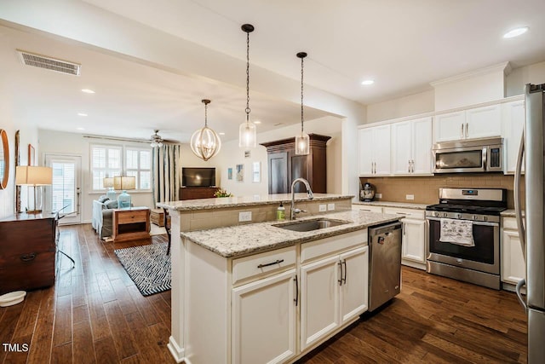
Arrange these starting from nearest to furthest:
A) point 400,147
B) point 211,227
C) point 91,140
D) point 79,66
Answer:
point 211,227, point 79,66, point 400,147, point 91,140

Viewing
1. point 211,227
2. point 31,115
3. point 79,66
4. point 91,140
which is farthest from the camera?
point 91,140

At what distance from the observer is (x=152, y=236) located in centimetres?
582

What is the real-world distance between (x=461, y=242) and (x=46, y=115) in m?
7.92

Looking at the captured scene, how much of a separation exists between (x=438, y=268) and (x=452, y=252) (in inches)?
11.7

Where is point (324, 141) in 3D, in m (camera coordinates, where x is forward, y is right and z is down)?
(5.31, 1.11, -0.87)

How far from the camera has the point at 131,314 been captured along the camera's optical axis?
8.29 feet

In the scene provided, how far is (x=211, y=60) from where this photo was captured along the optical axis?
109 inches

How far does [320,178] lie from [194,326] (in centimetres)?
395

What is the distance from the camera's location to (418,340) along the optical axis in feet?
6.86

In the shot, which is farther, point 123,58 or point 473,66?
point 473,66

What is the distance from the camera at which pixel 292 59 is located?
9.98 ft

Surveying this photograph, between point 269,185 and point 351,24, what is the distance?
13.7 ft

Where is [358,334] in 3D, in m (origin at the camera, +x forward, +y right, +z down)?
(2.19, 0.75, 1.33)

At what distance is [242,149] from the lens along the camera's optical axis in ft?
26.7

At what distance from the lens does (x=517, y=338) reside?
6.88 ft

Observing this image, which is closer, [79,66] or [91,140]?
[79,66]

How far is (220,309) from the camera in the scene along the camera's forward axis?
146 centimetres

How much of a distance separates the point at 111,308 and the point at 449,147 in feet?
15.2

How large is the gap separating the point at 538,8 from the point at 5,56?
17.6 feet

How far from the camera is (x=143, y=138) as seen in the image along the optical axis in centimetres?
820

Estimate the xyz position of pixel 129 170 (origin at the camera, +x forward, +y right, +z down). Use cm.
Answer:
(849, -483, -38)

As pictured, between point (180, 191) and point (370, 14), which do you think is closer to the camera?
point (370, 14)
